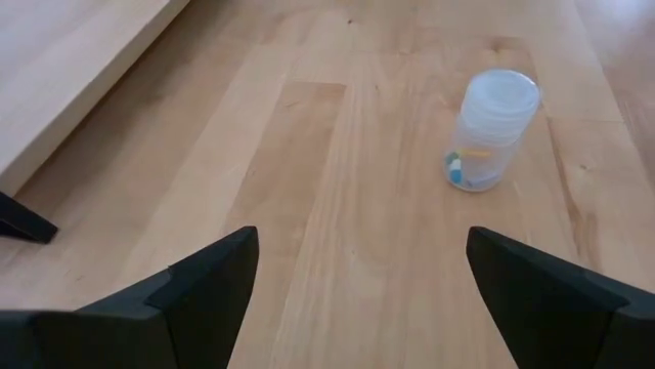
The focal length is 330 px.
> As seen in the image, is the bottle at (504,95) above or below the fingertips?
above
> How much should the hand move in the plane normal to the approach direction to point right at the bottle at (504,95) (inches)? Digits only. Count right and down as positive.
2.7, -1.7
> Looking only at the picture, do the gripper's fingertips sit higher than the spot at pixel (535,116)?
no
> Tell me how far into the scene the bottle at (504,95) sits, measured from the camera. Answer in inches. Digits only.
5.9
